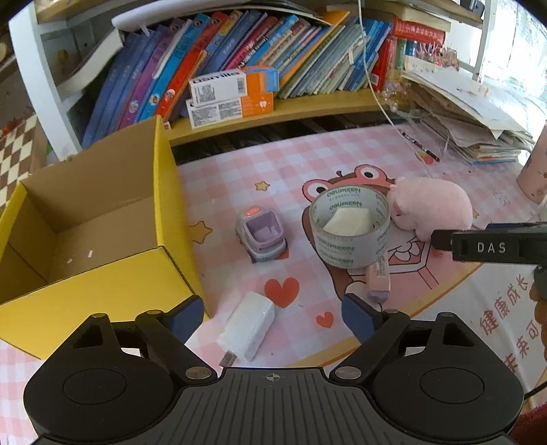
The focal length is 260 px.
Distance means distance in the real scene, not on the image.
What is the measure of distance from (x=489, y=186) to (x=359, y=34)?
1.304 feet

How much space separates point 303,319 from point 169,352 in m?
0.177

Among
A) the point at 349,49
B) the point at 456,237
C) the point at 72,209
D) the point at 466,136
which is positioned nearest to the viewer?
the point at 456,237

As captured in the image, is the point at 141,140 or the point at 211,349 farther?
the point at 141,140

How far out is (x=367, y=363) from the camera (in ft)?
0.209

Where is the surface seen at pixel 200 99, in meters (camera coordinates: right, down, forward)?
(-0.116, -0.216, 0.348)

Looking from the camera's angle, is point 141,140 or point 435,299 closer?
point 435,299

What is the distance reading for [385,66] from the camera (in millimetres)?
447

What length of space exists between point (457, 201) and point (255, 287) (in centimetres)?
24.0

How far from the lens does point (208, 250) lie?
0.283 metres

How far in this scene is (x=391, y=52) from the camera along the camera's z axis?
16.44 inches

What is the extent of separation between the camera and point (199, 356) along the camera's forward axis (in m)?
0.208

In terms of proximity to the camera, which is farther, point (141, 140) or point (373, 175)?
point (373, 175)

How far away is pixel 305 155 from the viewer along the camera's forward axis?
1.293ft

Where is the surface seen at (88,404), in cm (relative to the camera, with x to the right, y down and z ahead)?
(-4.5, 4.0, 3.9)

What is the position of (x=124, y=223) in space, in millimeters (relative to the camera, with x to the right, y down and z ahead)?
(-206, -18, 310)

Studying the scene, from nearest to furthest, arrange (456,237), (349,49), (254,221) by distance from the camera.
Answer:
(456,237), (254,221), (349,49)

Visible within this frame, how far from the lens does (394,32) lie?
402 millimetres

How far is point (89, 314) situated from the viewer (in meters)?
0.155

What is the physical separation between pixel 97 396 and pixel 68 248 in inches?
14.02

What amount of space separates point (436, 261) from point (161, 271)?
29.0 cm

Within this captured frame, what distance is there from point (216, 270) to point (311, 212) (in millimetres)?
117

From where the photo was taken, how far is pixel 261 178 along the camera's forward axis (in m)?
0.360
